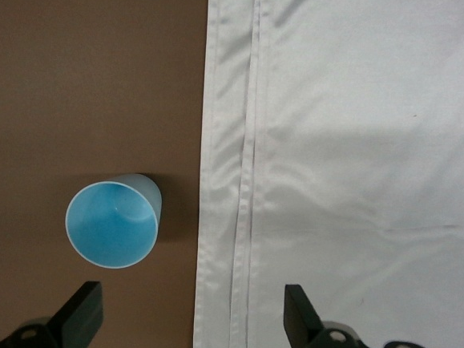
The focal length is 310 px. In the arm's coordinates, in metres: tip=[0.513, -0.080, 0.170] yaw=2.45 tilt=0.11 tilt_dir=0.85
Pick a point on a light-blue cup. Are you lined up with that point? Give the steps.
Light-blue cup: pixel (113, 215)
Where the gripper would land: (204, 207)
Error right in the picture ≈ -0.097 m
Error up in the picture ≈ -0.005 m
Picture right, in the arm's axes = (cos(yaw), sin(yaw)) = (cos(2.45), sin(2.45)) = (-0.770, 0.638)
Picture up, in the arm's axes = (-sin(yaw), cos(yaw)) = (-0.638, -0.770)
Move = error right × picture right + error up × picture up = -0.097 × (-0.770, 0.638) + (-0.005) × (-0.638, -0.770) = (0.078, -0.058) m
New position = tip + move = (0.513, -0.080) + (0.078, -0.058) = (0.591, -0.138) m
Length of the move = √(0.078² + (-0.058)²) = 0.097 m
Lined up (within 0.02 m)? 0.097 ≥ 0.02, so no
